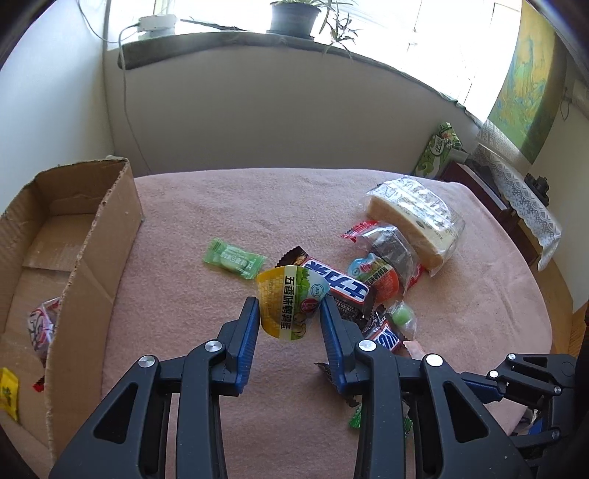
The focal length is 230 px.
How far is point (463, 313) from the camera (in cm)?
17.9
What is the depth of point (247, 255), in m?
0.178
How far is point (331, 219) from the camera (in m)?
0.233
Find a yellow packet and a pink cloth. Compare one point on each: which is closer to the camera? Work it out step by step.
Yellow packet: pixel (291, 292), depth: about 11.2 cm
Pink cloth: pixel (295, 213), depth: about 22.8 cm
Depths: 11.2 < 22.8
Closer: yellow packet
